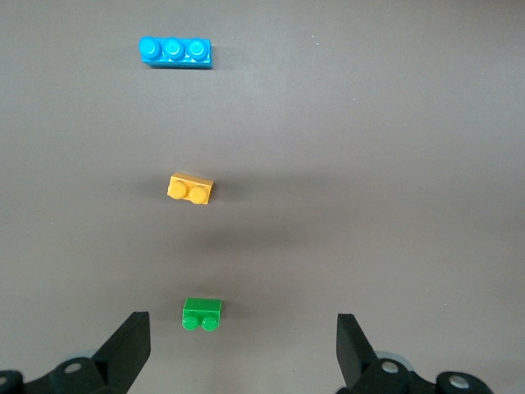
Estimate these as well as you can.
> How far away from the viewer does the yellow block sit? Reply in plain English.
The yellow block has a depth from the camera of 0.482 m.
> How far away from the viewer does the green two-stud brick located at <203, 313> sit? Reply in plain English.
The green two-stud brick located at <203, 313> has a depth from the camera of 0.536 m.
> How far away from the viewer does the blue three-stud brick located at <174, 51> sit? Reply in plain English.
The blue three-stud brick located at <174, 51> has a depth from the camera of 0.431 m.
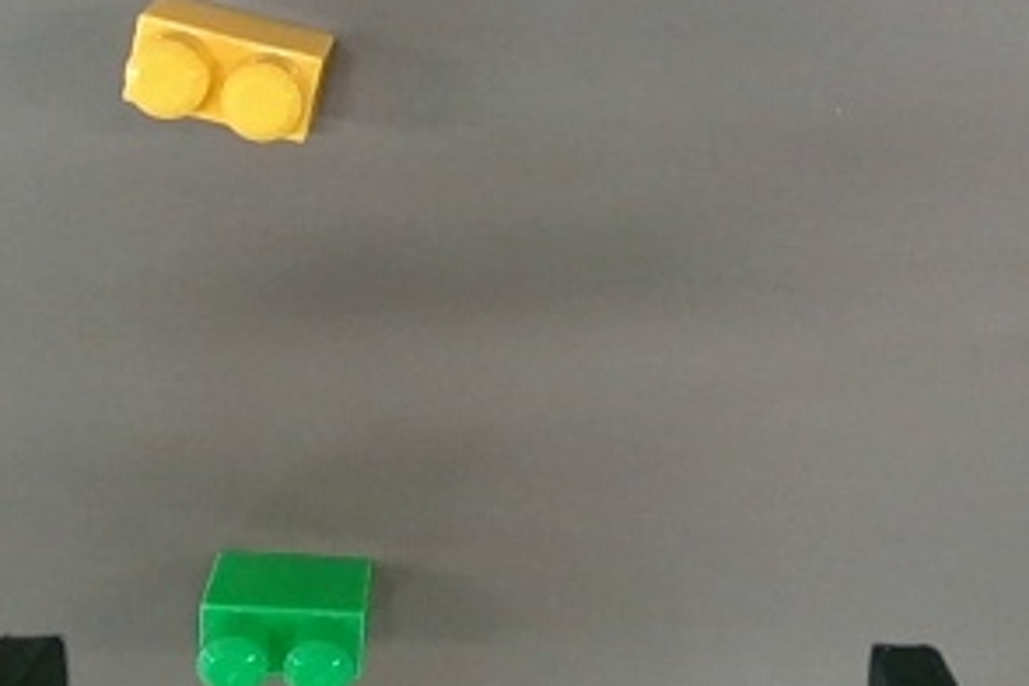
> How far away from the viewer does the yellow block sit? Reply in plain English.
The yellow block has a depth from the camera of 0.455 m.
> How far away from the viewer does the green two-stud brick sit? Reply in plain English.
The green two-stud brick has a depth from the camera of 0.518 m.
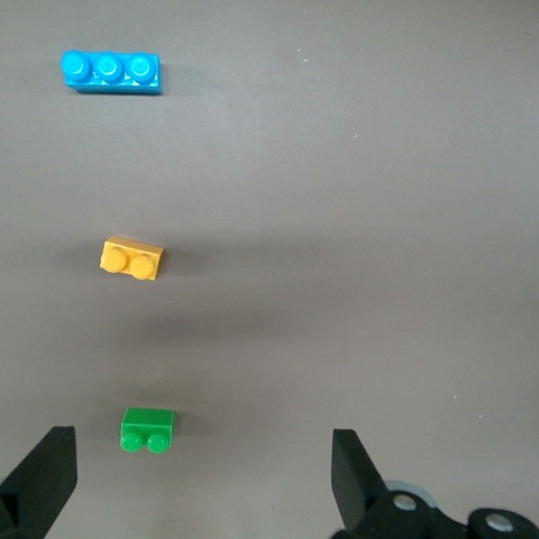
> How far away from the viewer does the green two-stud brick located at <146, 431> sit? Reply in plain English.
The green two-stud brick located at <146, 431> has a depth from the camera of 0.536 m.
> How far away from the viewer does the longer blue brick located at <112, 72> sit? Reply in plain English.
The longer blue brick located at <112, 72> has a depth from the camera of 0.433 m.
